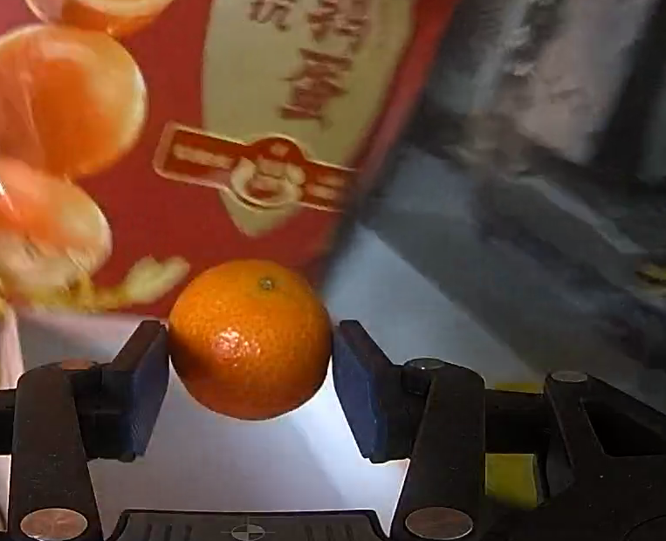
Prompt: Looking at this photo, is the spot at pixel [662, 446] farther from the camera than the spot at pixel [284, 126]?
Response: no

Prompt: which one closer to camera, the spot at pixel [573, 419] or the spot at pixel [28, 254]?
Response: the spot at pixel [573, 419]

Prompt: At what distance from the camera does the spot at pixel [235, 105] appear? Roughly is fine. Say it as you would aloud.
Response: three hundred eight millimetres

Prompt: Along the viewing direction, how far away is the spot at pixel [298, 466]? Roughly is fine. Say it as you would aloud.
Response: three hundred ninety-two millimetres

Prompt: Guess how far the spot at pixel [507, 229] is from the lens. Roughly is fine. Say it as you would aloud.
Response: four hundred forty-one millimetres

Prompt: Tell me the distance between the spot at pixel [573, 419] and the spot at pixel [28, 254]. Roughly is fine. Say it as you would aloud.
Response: two hundred eighty-four millimetres

